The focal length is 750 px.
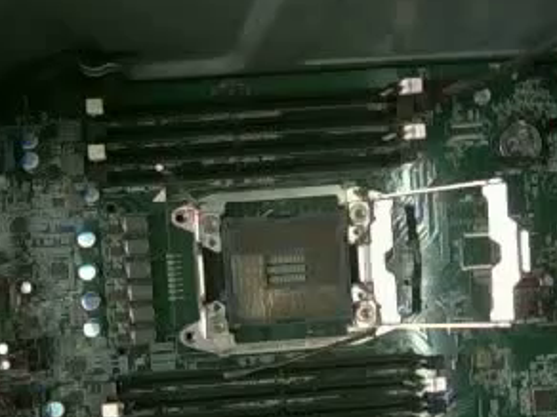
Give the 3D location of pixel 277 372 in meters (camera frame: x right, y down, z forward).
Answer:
(0.000, 0.077, 0.352)

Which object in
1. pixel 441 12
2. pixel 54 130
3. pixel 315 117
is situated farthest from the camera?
pixel 315 117

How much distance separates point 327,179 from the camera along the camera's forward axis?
1.201 feet

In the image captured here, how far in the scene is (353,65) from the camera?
37.2 cm

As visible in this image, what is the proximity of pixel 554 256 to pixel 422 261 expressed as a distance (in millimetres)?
64

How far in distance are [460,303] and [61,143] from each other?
0.665 ft

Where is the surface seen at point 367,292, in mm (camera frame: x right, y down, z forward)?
(41, 40, 362)

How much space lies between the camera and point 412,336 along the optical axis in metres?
0.367

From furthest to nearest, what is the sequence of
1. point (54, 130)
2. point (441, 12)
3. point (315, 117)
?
point (315, 117) > point (54, 130) > point (441, 12)

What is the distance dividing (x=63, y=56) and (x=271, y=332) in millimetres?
155

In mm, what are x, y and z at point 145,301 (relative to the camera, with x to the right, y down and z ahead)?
(-61, 43, 341)

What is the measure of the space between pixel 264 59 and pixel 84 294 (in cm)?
13.4

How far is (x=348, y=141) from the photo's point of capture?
0.369 m

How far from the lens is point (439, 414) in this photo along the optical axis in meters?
0.365

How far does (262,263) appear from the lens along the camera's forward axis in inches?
13.99

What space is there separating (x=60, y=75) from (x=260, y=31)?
0.090 meters

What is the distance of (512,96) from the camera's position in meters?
0.387

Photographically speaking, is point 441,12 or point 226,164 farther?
point 226,164

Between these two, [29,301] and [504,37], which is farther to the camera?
[504,37]

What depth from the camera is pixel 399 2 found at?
0.981 ft

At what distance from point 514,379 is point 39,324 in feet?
0.747

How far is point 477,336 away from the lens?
37.3 cm

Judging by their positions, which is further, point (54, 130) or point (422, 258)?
point (422, 258)
